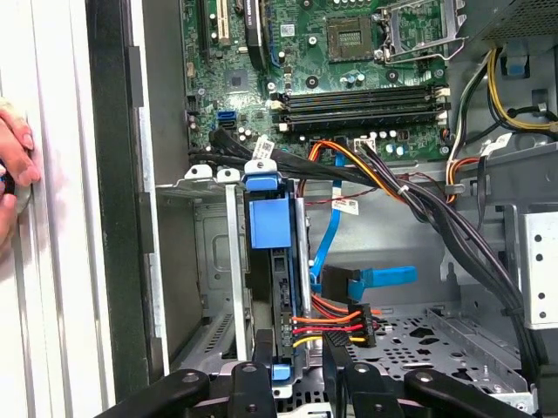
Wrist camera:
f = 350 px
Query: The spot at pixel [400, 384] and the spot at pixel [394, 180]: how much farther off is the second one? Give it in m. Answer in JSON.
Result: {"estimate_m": 0.156}
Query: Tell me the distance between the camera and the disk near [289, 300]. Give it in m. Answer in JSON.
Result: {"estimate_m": 0.194}
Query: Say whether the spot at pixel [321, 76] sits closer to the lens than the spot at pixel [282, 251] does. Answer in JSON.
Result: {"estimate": false}
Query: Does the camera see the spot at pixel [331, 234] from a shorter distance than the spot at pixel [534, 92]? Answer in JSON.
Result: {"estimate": true}
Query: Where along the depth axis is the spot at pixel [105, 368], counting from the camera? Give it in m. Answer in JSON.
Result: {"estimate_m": 0.355}
